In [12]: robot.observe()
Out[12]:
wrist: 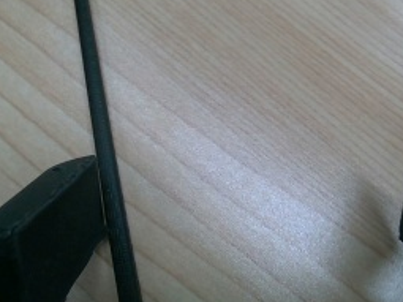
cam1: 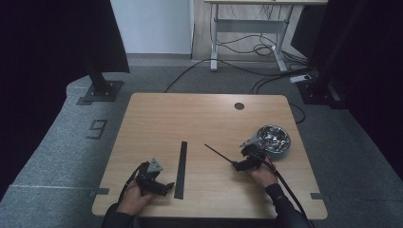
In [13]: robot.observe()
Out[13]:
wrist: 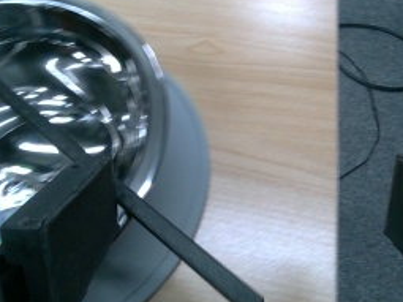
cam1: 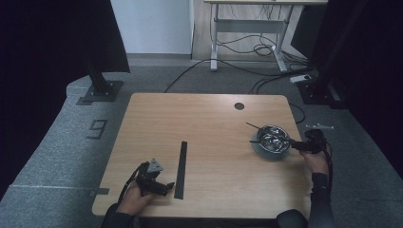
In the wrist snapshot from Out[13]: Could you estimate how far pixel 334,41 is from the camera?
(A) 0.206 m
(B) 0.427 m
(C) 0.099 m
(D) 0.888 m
(A)
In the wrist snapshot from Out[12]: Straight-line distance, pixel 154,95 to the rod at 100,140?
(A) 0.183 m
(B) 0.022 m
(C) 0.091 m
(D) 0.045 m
(B)
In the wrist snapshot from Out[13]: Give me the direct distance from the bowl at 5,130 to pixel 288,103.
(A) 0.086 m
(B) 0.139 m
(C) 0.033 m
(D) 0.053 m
(B)
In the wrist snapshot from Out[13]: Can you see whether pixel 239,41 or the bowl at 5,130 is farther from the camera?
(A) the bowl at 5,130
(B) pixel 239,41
(B)
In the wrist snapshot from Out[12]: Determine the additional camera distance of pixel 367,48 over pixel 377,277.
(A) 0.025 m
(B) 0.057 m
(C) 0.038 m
(A)
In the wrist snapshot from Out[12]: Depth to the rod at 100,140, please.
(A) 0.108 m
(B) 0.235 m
(A)
